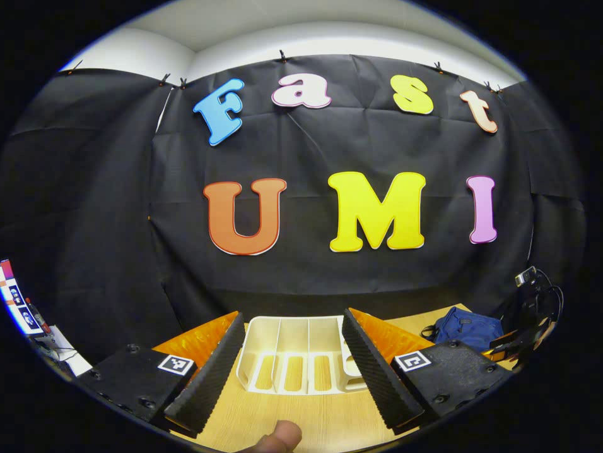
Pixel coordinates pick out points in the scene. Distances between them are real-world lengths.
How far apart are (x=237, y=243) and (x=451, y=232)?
0.79 metres

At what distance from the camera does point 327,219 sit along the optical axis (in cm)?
64.1

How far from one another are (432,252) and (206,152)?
37.26 inches

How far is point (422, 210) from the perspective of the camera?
59.9 cm

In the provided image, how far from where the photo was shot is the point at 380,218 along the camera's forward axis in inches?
24.44

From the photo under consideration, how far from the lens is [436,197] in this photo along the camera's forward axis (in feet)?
1.93

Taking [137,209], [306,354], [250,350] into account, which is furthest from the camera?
[137,209]

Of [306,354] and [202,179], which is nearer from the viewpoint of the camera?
[306,354]

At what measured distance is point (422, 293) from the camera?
0.63m

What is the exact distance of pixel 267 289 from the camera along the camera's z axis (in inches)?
26.29

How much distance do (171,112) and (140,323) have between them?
1099 mm

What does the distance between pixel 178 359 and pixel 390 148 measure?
0.75m

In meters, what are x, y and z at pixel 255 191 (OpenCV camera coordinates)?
(-0.153, -0.135, 0.651)

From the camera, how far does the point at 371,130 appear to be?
0.59 m

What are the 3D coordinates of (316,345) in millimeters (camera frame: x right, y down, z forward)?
(49, 405, 502)

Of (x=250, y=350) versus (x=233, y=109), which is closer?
(x=250, y=350)

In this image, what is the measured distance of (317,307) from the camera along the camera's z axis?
2.180 ft

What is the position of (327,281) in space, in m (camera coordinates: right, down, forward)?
(0.088, 0.211, 0.653)

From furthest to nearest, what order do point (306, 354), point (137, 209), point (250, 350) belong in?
1. point (137, 209)
2. point (306, 354)
3. point (250, 350)

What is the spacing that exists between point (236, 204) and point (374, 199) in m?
0.46

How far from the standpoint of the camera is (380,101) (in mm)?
566

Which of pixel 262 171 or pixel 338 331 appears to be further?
pixel 262 171

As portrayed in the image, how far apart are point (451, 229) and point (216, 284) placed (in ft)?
3.01
